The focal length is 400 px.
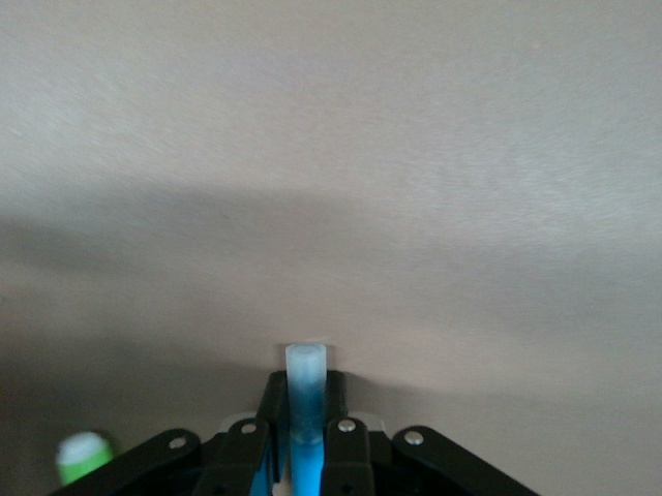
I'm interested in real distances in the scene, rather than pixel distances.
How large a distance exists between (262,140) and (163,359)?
0.090m

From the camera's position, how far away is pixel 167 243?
0.148m

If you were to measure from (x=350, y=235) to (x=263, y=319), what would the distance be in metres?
0.046

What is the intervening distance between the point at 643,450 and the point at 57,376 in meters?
0.229

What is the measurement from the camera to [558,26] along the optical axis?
0.138m

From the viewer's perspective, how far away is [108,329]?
151 mm

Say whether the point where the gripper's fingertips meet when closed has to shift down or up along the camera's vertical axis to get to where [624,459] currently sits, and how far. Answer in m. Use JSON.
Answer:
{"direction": "down", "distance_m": 0.023}

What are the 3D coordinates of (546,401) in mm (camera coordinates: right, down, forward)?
(82, 59, 153)

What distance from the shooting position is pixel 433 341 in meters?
0.151

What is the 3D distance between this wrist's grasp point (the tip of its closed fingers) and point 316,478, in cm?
3.2

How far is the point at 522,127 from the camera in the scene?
14.1 centimetres

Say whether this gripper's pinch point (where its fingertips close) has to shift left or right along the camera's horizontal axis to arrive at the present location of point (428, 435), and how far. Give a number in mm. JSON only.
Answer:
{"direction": "right", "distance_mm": 37}

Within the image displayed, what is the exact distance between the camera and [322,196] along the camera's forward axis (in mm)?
145

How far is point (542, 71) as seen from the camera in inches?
5.48

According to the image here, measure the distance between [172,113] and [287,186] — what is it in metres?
0.049

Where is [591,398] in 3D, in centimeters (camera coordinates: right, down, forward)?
(9.9, 5.7, 15.3)

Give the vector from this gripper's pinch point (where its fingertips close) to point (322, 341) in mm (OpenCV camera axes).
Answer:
(7, -25, -13)

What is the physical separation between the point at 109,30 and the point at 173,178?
0.056 meters

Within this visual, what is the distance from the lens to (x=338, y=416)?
0.124 m

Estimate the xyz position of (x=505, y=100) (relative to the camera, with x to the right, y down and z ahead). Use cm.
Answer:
(6.1, -5.3, 14.0)

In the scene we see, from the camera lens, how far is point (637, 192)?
0.143 m

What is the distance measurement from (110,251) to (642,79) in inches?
7.93
